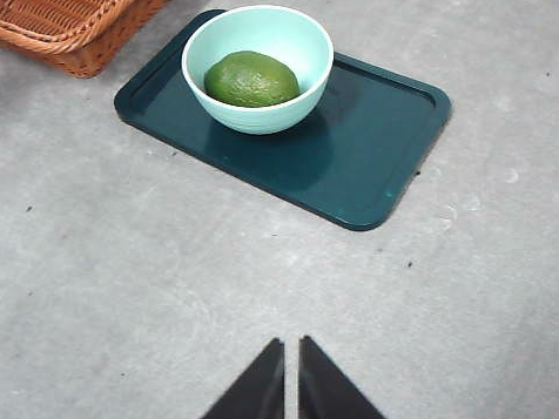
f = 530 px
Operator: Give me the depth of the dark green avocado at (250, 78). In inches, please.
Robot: 16.6
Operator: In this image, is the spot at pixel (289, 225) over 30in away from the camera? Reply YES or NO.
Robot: NO
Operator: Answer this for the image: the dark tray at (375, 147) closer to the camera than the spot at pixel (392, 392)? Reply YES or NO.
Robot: NO
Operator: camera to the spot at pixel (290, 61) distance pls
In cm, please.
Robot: 46.3
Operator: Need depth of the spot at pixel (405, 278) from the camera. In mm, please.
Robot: 376
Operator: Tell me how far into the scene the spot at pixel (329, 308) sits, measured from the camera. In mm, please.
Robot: 366
